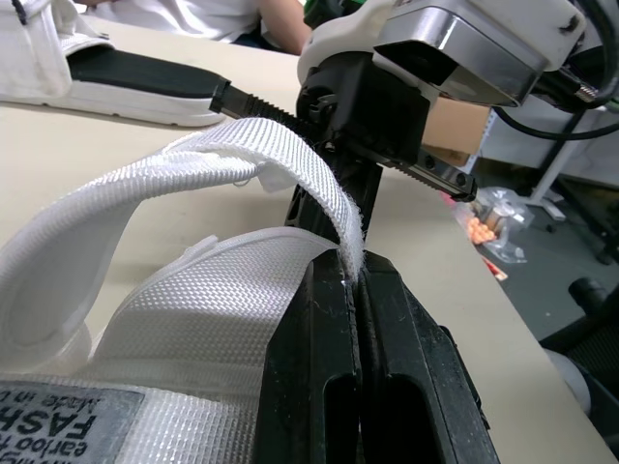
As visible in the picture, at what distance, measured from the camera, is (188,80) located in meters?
0.33

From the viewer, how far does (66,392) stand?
72 mm

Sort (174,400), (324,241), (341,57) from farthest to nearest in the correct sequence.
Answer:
(341,57) → (324,241) → (174,400)

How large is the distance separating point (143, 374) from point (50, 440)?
0.03m

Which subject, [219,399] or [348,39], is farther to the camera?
[348,39]

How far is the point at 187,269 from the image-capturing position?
10.0 centimetres

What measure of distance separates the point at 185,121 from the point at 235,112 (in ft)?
0.57

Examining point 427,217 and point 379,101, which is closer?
point 379,101

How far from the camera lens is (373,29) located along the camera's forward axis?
0.14 m

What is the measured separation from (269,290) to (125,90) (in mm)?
270

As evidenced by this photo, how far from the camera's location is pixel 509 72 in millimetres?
103

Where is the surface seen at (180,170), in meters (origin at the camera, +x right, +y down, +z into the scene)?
(-0.024, -0.012, 0.070)

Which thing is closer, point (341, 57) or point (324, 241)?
point (324, 241)

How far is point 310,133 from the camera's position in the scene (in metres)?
0.17

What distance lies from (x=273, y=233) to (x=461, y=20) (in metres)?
0.08

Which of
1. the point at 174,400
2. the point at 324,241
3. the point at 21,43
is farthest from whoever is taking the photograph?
the point at 21,43

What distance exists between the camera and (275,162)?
79 millimetres

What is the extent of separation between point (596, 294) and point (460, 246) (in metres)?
0.43

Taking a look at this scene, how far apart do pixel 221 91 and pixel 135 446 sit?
137 millimetres

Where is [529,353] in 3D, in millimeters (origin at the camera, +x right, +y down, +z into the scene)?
(113, 63, 197)

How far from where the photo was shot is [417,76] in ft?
0.47

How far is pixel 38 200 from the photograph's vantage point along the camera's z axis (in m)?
0.21

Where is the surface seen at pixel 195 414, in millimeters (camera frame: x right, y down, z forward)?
(-24, 37, 77)
